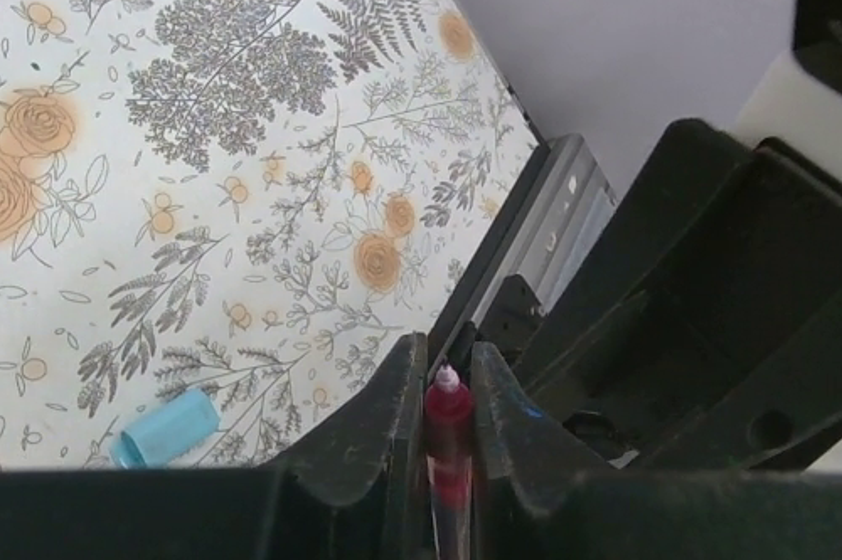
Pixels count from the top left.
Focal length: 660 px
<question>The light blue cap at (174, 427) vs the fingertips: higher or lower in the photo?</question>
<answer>lower</answer>
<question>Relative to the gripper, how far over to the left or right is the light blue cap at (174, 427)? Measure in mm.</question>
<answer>left: 125 millimetres</answer>
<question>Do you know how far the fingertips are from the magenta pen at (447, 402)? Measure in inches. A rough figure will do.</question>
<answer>1 inch</answer>
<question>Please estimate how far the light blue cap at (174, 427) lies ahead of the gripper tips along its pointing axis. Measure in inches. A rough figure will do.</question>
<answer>2 inches</answer>
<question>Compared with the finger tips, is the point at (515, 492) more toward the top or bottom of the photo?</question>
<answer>bottom</answer>
